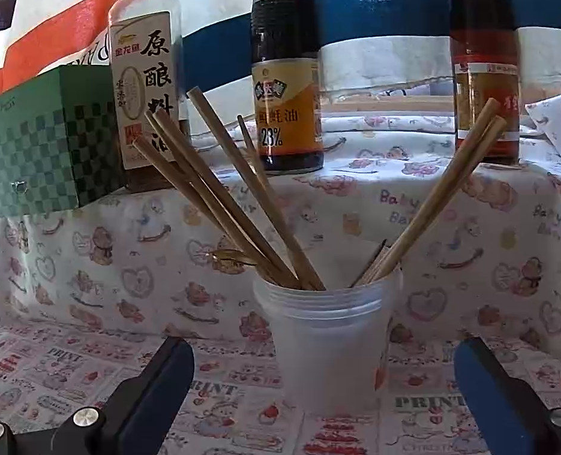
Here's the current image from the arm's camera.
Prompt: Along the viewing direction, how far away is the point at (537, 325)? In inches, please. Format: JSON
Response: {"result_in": 10.7}

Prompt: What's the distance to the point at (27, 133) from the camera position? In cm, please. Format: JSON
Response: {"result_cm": 28.8}

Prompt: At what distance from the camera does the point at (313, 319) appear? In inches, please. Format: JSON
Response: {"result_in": 7.8}

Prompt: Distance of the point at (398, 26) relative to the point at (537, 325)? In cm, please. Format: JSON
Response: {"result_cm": 29.4}

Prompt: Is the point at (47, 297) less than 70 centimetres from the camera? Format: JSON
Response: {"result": true}

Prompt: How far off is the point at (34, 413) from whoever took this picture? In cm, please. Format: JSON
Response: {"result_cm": 23.5}

